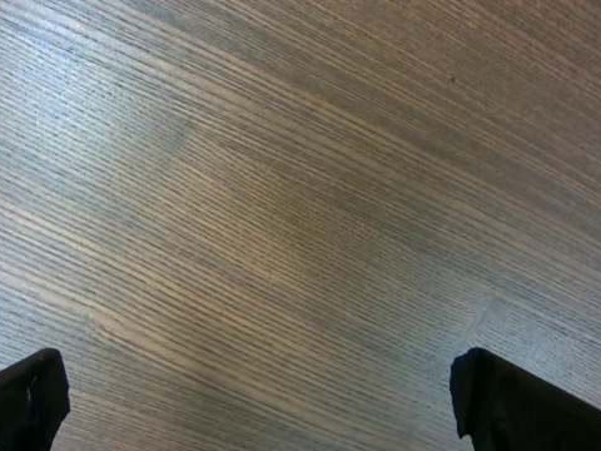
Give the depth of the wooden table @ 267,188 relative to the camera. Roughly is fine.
18 centimeters

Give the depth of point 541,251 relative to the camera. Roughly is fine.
21 centimeters

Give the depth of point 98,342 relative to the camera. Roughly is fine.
17 centimeters

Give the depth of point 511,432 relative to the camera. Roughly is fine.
8 centimeters

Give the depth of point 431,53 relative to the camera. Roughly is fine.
18 centimeters

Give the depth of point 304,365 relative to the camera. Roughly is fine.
19 centimeters

